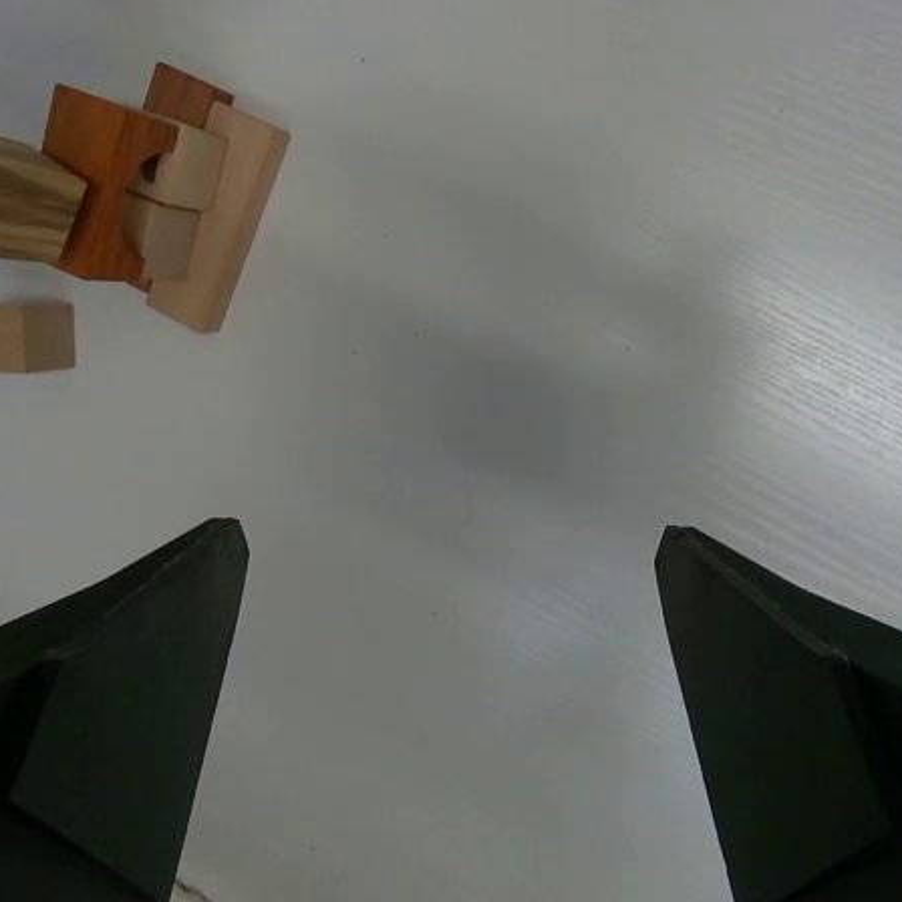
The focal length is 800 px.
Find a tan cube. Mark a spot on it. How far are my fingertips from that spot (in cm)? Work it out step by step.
Where the fingertips would meet: at (444, 543), depth: about 14.9 cm
Tan cube: at (17, 337), depth: about 33.6 cm
Ahead = object depth - fingertip depth = 33.6 - 14.9 = 18.7 cm
Right of the fingertips: about -18.7 cm
Down from the fingertips: about -6.1 cm
Distance = sqrt(ahead^2 + right^2 + down^2) = sqrt(18.7^2 + (-18.7)^2 + (-6.1)^2) = 27.1 cm
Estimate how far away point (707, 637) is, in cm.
11.9
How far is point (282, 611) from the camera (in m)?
0.35
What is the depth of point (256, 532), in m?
0.35
